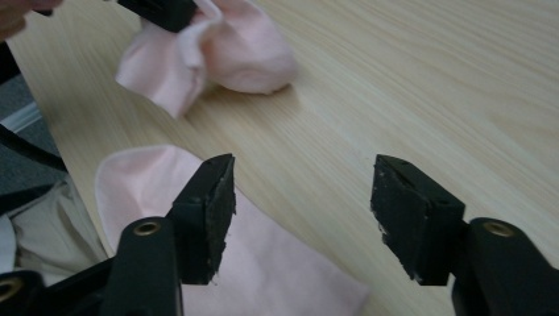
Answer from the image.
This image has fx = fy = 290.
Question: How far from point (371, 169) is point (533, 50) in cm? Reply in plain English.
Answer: distance from point (533, 50) to point (371, 169) is roughly 14.9 cm

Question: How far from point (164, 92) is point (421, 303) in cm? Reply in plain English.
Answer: distance from point (421, 303) to point (164, 92) is roughly 18.5 cm

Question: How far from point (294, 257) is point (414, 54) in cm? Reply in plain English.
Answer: distance from point (414, 54) to point (294, 257) is roughly 17.1 cm

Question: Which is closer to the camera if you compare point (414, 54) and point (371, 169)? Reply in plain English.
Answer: Between point (414, 54) and point (371, 169), the one closer to the camera is point (371, 169).

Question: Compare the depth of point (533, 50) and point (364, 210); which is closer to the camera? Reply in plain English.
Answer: Between point (533, 50) and point (364, 210), the one closer to the camera is point (364, 210).

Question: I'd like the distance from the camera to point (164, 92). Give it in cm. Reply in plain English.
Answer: From the lens, point (164, 92) is about 17.4 cm away.

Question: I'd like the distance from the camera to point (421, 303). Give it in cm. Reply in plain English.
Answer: The range from the camera to point (421, 303) is 14.5 cm.

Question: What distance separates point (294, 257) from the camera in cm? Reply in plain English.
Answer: Along the camera's viewing axis, point (294, 257) is 16.1 cm out.

